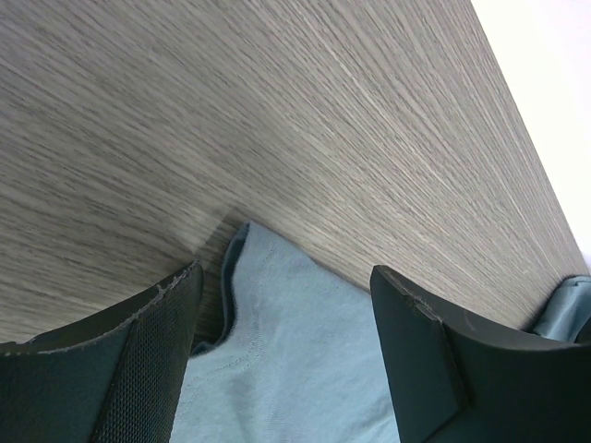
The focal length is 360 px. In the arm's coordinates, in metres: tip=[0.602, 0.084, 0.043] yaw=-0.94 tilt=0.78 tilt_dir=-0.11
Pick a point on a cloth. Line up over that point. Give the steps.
Cloth: pixel (296, 373)
Spot straight below the gripper: (263, 251)
Offset right in the picture: about 0.022 m
Offset up in the picture: about -0.083 m
Picture right, in the arm's axes = (cos(yaw), sin(yaw)) = (cos(-0.94), sin(-0.94)) = (0.590, -0.808)
Picture up, in the arm's axes = (-sin(yaw), cos(yaw)) = (0.808, 0.590)
Move = offset right * picture right + offset up * picture up = 0.022 * (0.590, -0.808) + (-0.083) * (0.808, 0.590) = (-0.054, -0.067) m
Target = tip + move = (0.602, 0.084) + (-0.054, -0.067) = (0.548, 0.017) m
Length of the move = sqrt((-0.054)^2 + (-0.067)^2) = 0.086 m
Lined up before the move (within 0.02 m)? 0.086 >= 0.02, so no
